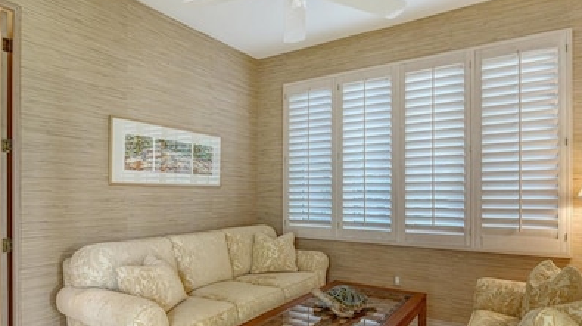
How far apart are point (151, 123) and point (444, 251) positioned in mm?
3013

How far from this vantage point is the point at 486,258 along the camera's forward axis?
10.3ft

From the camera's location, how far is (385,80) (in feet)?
12.4

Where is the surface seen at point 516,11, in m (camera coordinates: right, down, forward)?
(1.96, -1.29, 3.21)

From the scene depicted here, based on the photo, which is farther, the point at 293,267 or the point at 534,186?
the point at 293,267

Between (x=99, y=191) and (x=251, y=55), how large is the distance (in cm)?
254

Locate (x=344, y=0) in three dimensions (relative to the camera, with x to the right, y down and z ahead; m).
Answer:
(0.32, -0.94, 2.23)

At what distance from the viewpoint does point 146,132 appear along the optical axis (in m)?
3.31

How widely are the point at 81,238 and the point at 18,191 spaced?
1.80ft

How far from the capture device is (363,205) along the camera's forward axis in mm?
3771

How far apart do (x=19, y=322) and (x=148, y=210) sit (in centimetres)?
124

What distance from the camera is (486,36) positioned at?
331 centimetres

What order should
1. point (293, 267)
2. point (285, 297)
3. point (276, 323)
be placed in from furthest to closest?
point (293, 267), point (285, 297), point (276, 323)

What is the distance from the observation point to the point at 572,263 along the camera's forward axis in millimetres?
2812

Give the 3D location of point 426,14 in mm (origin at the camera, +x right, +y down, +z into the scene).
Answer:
(1303, -1394, 3569)

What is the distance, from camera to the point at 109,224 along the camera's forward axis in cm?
296

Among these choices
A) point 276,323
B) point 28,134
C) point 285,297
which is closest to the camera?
point 276,323

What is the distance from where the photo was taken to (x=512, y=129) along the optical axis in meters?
3.08

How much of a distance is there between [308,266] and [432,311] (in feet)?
4.30

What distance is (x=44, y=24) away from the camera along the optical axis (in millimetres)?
2692

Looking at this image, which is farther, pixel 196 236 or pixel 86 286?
pixel 196 236

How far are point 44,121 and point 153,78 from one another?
106 centimetres
